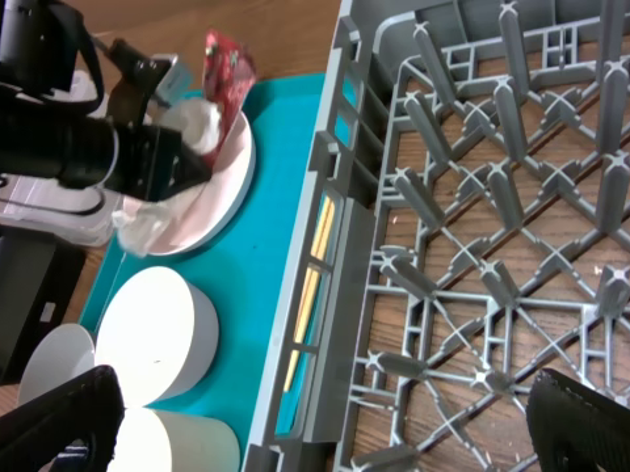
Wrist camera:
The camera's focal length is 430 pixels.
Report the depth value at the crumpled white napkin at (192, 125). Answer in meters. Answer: 0.419m
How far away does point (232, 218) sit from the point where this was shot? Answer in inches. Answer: 16.9in
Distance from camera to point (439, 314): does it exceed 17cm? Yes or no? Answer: Yes
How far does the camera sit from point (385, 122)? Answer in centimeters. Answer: 35.5cm
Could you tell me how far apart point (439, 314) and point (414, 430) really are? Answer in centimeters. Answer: 7.7cm
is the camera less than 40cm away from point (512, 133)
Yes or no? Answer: Yes
